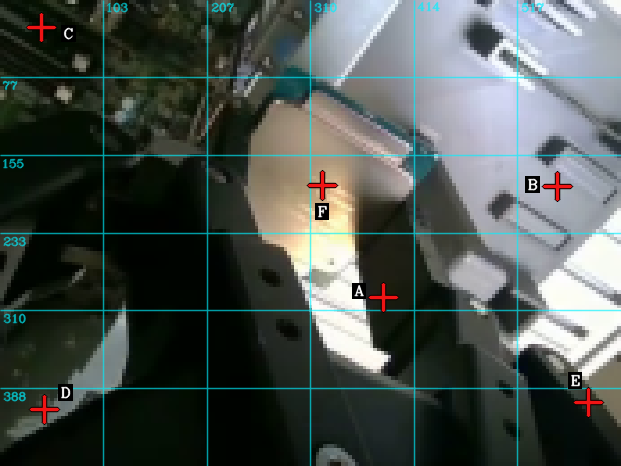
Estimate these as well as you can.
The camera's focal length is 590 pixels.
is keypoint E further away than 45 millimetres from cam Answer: yes
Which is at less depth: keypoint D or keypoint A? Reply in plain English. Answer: Looks like keypoint A.
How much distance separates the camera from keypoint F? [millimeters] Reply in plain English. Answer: Keypoint F sits about 148 millimetres away.
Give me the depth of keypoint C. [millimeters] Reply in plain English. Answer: Keypoint C sits about 301 millimetres away.
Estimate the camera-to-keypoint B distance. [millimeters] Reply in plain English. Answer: I'd say 390 millimetres.
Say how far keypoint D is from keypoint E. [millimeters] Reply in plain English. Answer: roughly 265 millimetres
